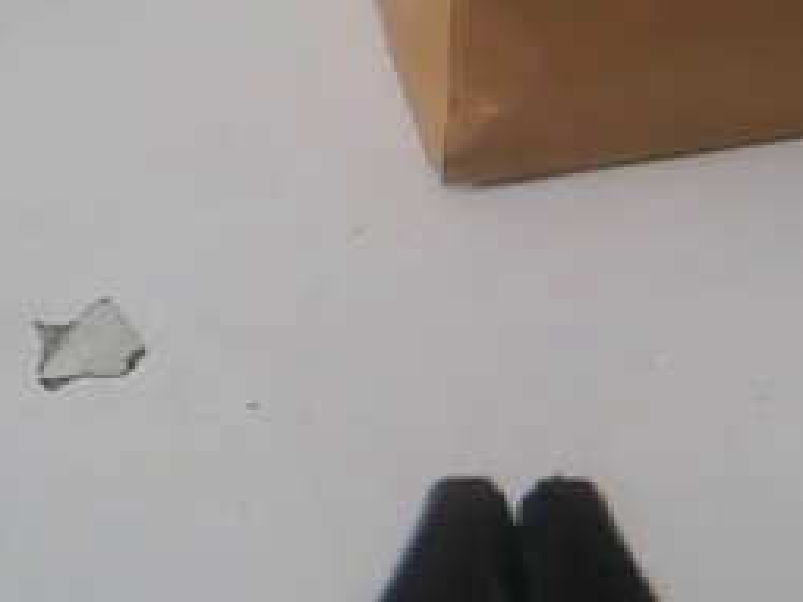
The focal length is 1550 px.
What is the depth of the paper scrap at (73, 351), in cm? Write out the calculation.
Actual size ≈ 2.1 cm
Edge pixels: (34, 367), (134, 329)
Size in pixels = √((134 - 34)² + (367 - 329)²) = 107 px
Distance = focal length · actual size / size in pixels = 1550 · 2.1 / 107 = 30.4 cm
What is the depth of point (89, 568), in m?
0.273
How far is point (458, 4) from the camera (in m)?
0.313
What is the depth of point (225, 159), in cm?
35.7
